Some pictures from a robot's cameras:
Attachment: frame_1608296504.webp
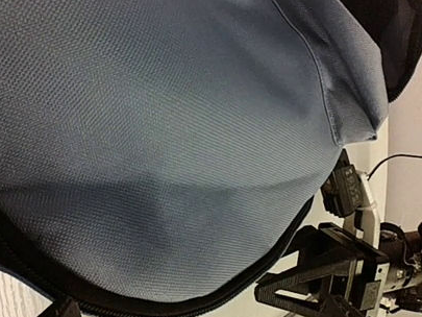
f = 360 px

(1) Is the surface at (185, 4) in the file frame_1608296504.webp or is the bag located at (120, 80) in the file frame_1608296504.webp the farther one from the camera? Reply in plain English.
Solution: The farther one is the surface at (185, 4) in the file frame_1608296504.webp.
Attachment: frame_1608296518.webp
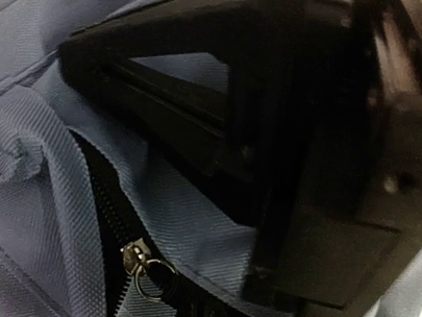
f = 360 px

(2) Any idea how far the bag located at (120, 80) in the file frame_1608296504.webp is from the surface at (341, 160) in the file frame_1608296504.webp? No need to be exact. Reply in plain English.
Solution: Roughly 207 mm in a straight line.
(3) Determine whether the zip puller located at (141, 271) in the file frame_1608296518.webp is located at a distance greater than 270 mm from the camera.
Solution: no
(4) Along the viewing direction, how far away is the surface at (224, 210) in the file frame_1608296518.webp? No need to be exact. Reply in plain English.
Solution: That's 104 mm.
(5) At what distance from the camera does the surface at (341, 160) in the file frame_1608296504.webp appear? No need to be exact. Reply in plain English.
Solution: I'd estimate 268 mm.
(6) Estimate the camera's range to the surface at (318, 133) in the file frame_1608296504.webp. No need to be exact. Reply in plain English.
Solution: 188 mm.
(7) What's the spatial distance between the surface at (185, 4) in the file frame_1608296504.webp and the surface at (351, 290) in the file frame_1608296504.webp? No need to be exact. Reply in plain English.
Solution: 250 mm or so.
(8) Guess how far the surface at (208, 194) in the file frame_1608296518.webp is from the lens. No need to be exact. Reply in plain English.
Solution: It's 105 mm away.
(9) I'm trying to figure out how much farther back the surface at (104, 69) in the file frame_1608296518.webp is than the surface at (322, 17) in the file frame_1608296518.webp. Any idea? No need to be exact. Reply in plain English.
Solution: It's 45 mm deeper.
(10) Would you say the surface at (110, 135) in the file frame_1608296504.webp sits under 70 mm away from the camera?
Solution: no
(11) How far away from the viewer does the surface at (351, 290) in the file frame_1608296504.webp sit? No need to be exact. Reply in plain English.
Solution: Close to 264 mm.
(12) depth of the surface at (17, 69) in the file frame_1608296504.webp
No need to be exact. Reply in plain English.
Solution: Roughly 89 mm from the viewpoint.
